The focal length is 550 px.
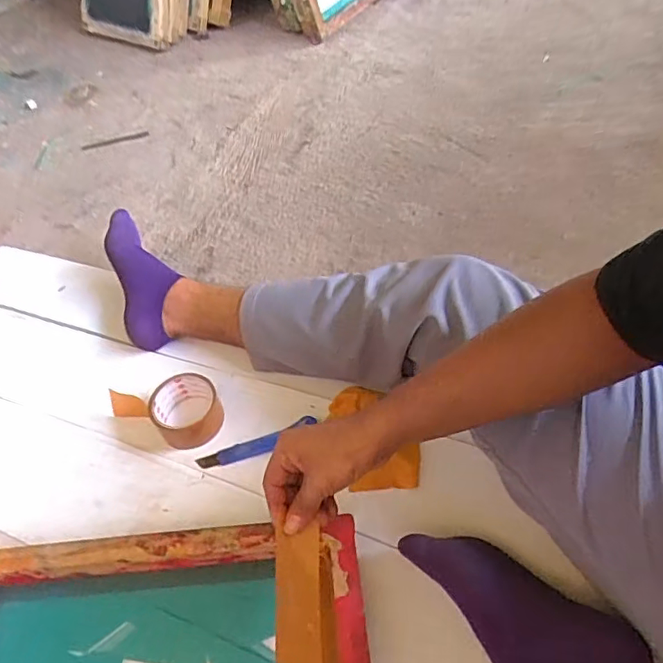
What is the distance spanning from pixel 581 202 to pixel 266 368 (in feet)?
2.028

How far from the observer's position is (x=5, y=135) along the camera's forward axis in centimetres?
122.1

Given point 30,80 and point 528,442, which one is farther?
point 30,80

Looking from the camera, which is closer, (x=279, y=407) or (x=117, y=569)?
(x=117, y=569)

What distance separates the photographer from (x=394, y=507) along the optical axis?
2.121 feet

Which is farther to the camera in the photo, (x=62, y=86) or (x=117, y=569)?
(x=62, y=86)

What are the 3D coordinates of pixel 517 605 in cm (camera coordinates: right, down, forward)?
(18.1, 26.6, 53.5)

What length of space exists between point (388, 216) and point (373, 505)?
0.529 meters

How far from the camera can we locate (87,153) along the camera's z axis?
1.180 m

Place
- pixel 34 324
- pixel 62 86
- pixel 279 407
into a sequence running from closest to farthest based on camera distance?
1. pixel 279 407
2. pixel 34 324
3. pixel 62 86

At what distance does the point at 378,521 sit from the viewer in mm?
640

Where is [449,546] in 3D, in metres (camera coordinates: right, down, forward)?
(0.122, 0.224, 0.570)

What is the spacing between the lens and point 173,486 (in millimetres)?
681

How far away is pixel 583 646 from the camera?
19.85 inches

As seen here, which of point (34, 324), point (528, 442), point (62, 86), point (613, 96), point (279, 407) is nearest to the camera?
point (528, 442)

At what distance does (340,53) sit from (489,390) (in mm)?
1088

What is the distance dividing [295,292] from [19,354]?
44.9cm

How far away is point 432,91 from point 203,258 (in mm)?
644

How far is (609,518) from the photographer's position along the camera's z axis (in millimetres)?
512

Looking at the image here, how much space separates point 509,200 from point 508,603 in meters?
0.670

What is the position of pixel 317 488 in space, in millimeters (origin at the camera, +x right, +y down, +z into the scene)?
(-13, 143, 495)

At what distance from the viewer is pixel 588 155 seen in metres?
1.012

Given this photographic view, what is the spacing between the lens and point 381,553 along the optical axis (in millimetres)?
622
